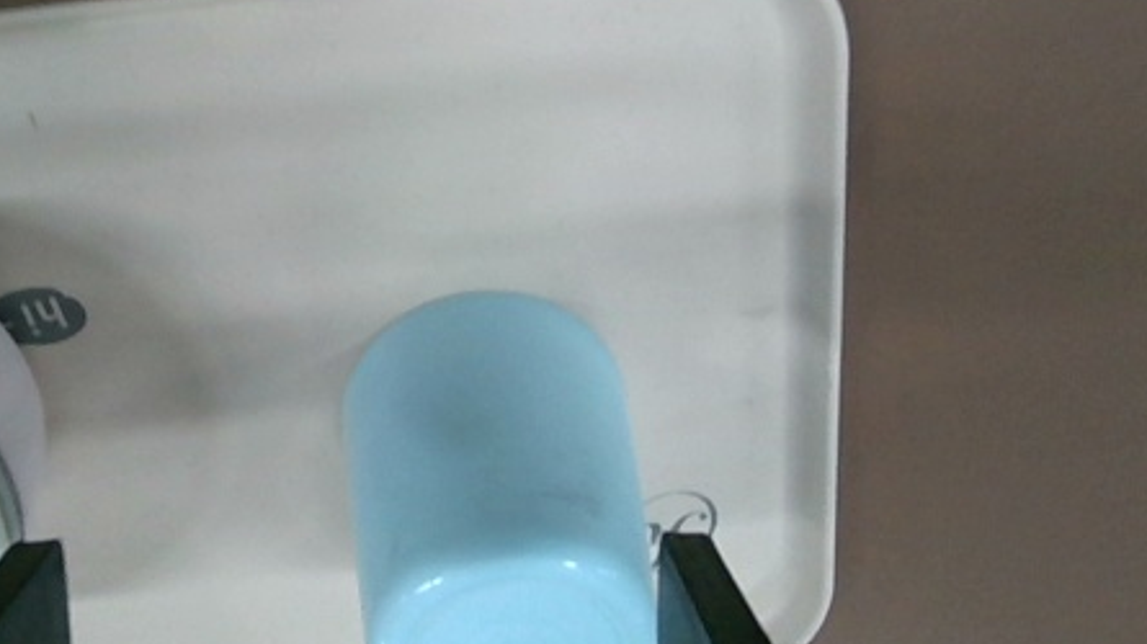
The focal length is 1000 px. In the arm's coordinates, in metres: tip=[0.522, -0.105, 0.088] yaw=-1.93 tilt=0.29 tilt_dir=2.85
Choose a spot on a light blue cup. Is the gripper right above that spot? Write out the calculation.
Light blue cup: at (501, 526)
Spot straight below the gripper: (380, 291)
Offset right in the picture: about 0.024 m
Offset up in the picture: about -0.009 m
Picture right, in the arm's axes = (cos(yaw), sin(yaw)) = (cos(-1.93), sin(-1.93)) = (-0.352, -0.936)
Picture up, in the arm's axes = (-sin(yaw), cos(yaw)) = (0.936, -0.352)
Move = offset right * picture right + offset up * picture up = 0.024 * (-0.352, -0.936) + (-0.009) * (0.936, -0.352) = (-0.017, -0.019) m
Target = tip + move = (0.522, -0.105) + (-0.017, -0.019) = (0.505, -0.124) m
Distance to move = sqrt((-0.017)^2 + (-0.019)^2) = 0.025 m
Lined up (within 0.02 m)? 0.025 >= 0.02, so no
